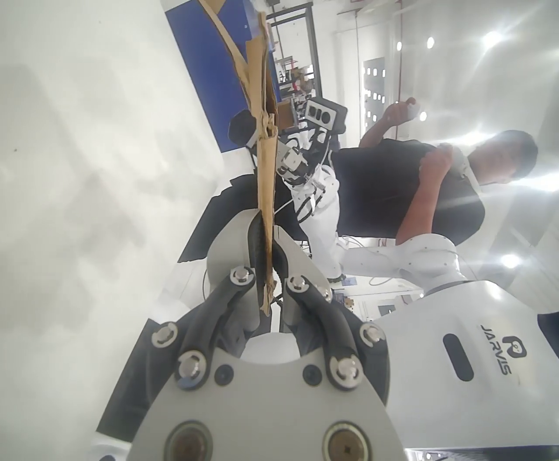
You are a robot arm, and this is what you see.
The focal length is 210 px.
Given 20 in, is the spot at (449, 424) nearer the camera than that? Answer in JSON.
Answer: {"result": true}
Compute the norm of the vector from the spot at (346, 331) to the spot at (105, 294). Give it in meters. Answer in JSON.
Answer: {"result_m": 0.269}
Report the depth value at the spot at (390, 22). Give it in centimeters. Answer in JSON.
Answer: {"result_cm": 475.6}
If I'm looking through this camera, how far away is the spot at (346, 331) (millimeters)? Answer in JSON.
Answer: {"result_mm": 71}
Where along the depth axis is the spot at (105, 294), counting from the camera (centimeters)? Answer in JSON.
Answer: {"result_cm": 22.9}
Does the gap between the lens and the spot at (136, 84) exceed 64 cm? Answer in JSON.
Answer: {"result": false}
